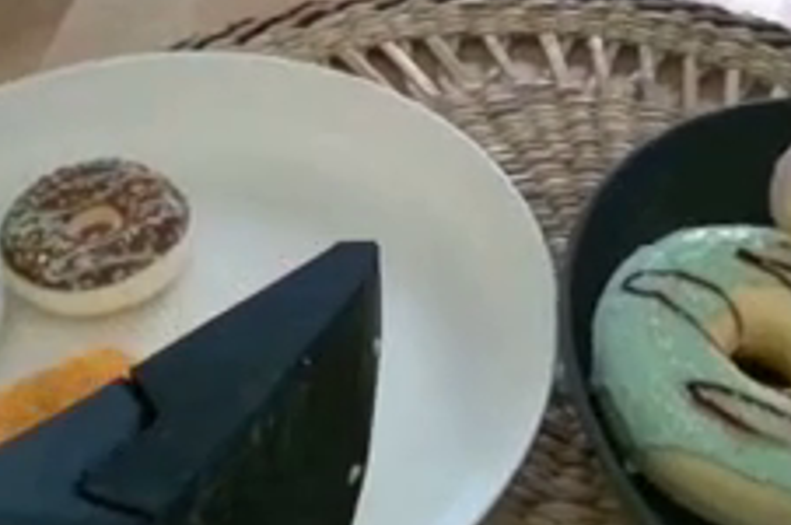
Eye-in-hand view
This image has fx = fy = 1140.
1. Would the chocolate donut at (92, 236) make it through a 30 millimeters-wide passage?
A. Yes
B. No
B
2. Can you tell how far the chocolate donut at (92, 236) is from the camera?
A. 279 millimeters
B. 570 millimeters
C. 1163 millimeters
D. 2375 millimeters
A
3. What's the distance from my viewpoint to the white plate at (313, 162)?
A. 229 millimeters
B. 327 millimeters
B
